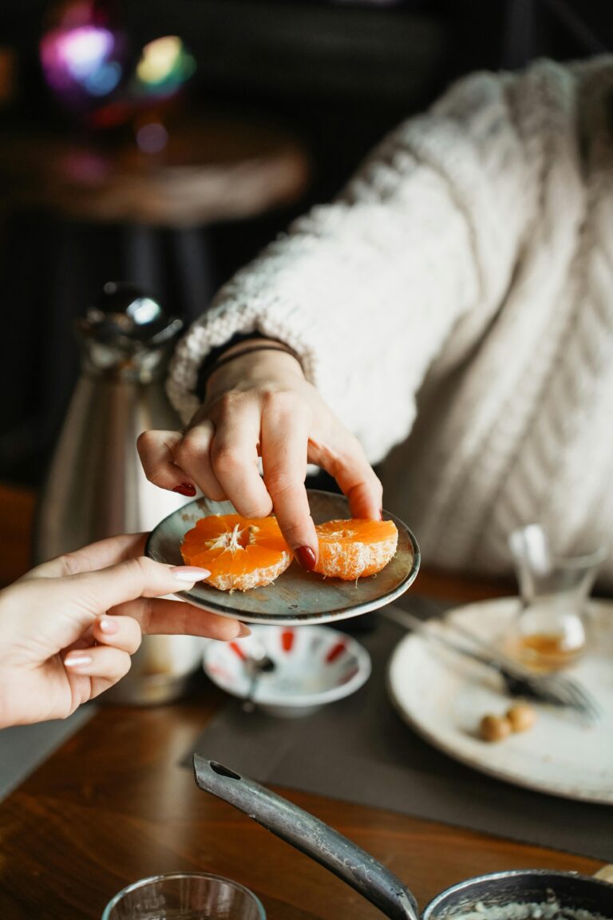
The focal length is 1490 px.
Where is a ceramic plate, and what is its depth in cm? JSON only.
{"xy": [293, 581], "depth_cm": 76.8}
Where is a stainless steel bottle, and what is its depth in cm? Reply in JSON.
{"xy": [115, 466], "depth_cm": 92.7}
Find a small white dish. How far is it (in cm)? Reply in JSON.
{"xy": [293, 670], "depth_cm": 96.8}
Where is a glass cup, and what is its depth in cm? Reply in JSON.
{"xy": [551, 599], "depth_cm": 99.3}
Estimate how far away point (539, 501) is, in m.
1.201
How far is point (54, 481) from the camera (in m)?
0.944
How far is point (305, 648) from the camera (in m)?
0.986
